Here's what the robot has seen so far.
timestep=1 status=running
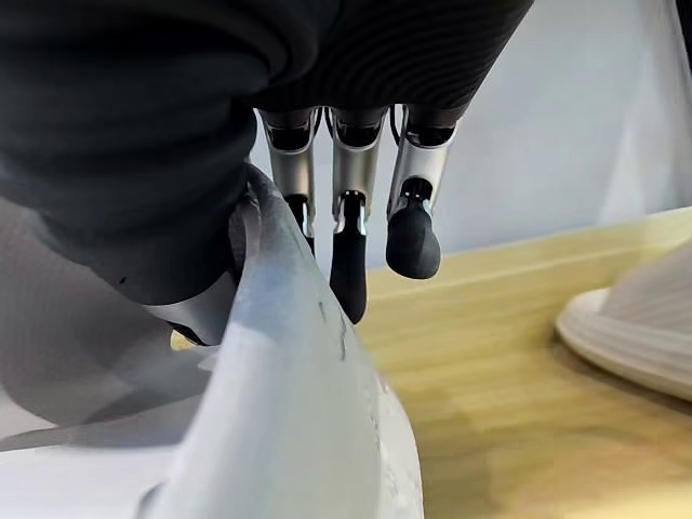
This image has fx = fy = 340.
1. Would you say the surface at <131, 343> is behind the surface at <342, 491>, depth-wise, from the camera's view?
Yep
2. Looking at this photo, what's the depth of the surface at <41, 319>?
14.0 centimeters
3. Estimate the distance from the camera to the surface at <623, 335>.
21.2 centimeters
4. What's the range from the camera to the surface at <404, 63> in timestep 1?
6.9 centimeters
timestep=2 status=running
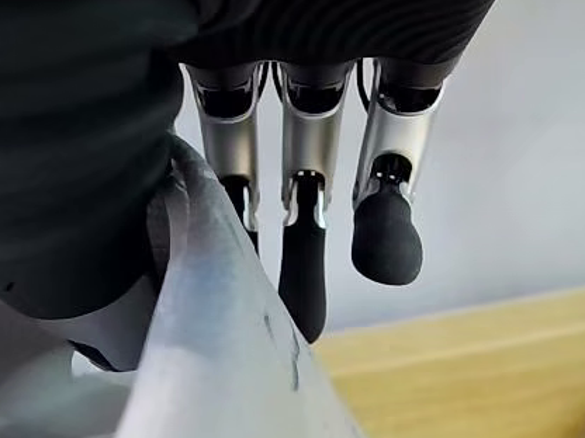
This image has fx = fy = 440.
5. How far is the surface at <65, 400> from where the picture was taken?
14.6 centimeters
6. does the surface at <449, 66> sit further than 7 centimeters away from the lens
Yep
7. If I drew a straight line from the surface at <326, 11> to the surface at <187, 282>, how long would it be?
4.7 centimeters
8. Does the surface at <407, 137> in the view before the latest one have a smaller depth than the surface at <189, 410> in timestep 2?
Nope
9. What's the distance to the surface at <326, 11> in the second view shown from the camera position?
7.4 centimeters
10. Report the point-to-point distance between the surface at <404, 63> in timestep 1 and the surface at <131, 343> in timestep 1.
15.8 centimeters
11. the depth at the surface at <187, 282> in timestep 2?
6.3 centimeters
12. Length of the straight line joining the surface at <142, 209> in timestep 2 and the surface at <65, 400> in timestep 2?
11.1 centimeters
